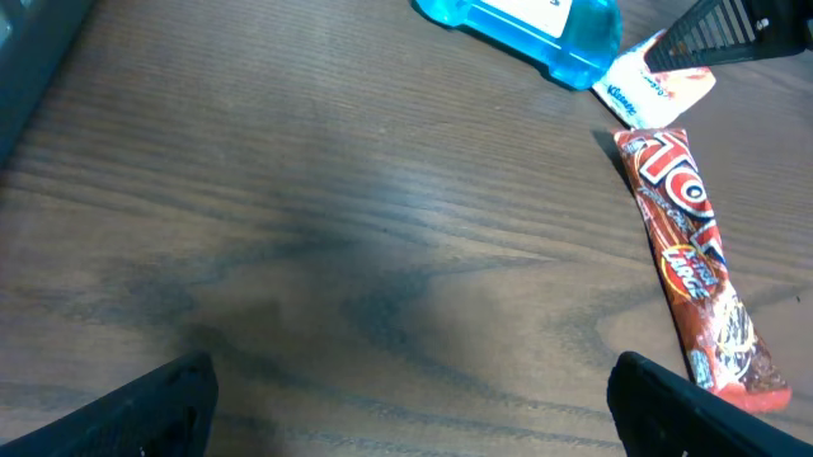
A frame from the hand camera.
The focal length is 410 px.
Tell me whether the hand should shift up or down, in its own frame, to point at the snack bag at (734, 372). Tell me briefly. It's down in the gripper's frame.
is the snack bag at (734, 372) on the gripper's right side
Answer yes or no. Yes
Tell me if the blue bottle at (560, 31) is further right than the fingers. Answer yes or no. Yes
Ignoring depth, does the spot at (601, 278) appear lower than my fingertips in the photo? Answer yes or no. No.
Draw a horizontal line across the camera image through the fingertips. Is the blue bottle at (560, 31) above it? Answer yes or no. Yes.
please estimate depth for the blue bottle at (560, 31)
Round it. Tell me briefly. The depth is 25 centimetres.
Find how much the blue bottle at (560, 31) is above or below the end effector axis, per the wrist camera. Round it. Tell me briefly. Move 7 centimetres up.
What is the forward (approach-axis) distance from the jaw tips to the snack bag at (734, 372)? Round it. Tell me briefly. I'd say 9 centimetres.
